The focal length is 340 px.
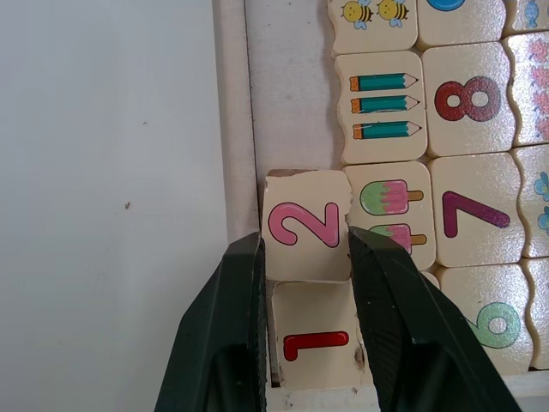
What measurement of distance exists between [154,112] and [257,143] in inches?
1.46

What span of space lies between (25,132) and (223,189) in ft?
0.239

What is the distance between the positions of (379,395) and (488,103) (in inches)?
3.68

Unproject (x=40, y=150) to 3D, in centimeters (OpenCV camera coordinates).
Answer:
(-8.2, -1.9, 11.6)

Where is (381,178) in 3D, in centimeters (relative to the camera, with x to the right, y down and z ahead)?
(3.4, -0.9, 10.9)

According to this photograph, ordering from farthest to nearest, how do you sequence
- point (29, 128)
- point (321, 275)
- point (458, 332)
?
point (29, 128), point (321, 275), point (458, 332)

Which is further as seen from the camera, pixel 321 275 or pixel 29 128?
pixel 29 128

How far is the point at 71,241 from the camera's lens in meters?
0.116

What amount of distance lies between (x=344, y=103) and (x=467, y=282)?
7.0 centimetres

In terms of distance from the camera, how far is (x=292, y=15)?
0.112 m

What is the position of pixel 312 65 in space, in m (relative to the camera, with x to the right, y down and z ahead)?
(0.013, -0.046, 0.112)

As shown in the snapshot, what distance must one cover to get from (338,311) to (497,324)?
51 mm

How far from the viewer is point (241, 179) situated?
0.113m

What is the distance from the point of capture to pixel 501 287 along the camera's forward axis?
107 mm

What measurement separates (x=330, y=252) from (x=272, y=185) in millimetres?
26

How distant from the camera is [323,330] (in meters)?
0.109

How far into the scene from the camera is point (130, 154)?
0.115m

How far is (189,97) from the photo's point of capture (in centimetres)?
11.5

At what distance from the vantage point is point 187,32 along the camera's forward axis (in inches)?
4.51

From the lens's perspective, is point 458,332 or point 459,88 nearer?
point 458,332

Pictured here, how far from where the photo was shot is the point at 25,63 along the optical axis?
0.382ft

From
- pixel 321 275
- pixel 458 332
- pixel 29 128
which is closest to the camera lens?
pixel 458 332
